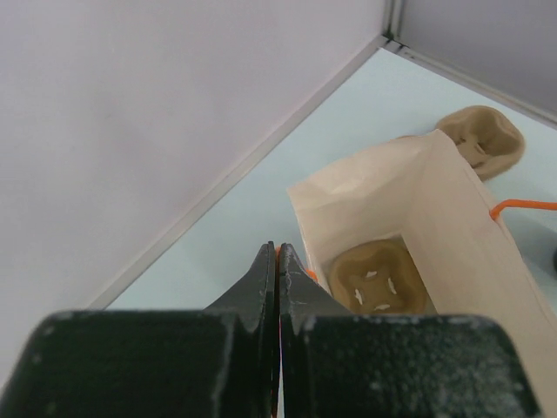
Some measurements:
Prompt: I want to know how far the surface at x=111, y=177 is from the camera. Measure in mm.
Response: 415 mm or so.

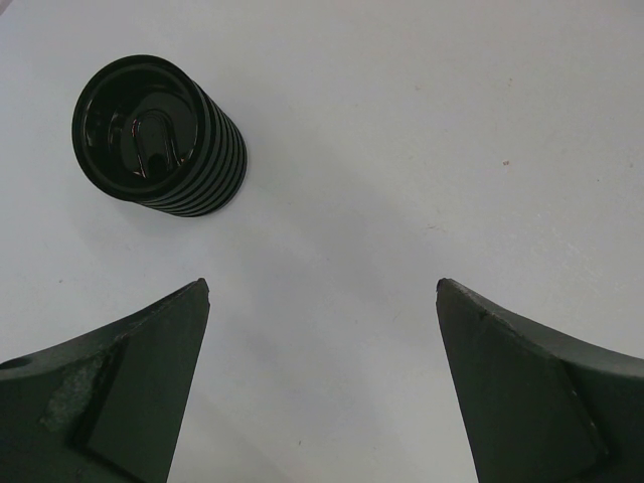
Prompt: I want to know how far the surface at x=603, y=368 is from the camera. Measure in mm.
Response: 68 mm or so.

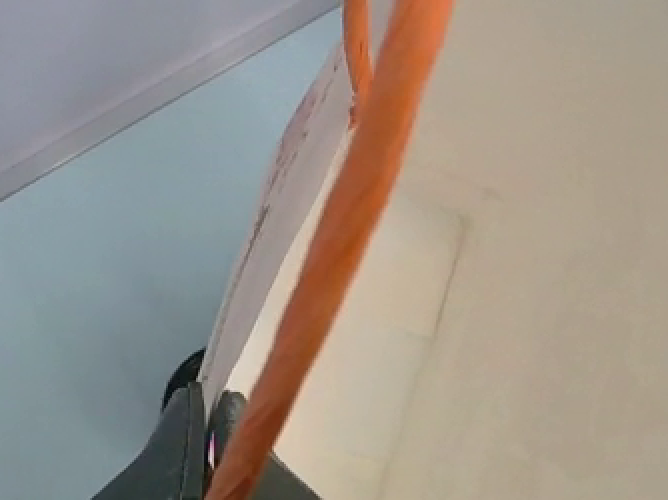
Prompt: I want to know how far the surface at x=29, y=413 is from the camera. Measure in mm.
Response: 554 mm or so.

